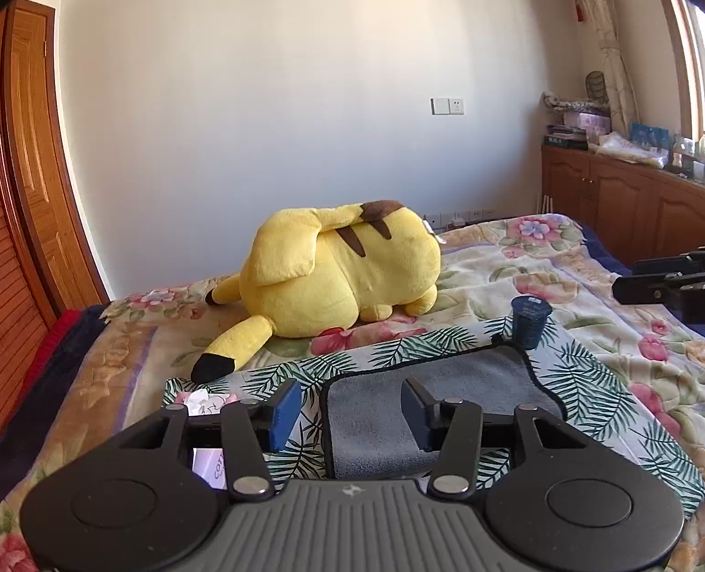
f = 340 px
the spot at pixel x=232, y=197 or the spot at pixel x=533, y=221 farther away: spot at pixel x=232, y=197
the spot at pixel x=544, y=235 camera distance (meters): 0.86
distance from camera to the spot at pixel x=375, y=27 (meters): 1.21
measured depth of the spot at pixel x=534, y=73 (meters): 1.36
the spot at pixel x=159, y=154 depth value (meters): 1.29
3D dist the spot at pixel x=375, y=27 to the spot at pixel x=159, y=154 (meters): 1.14
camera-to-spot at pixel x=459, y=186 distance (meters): 1.59
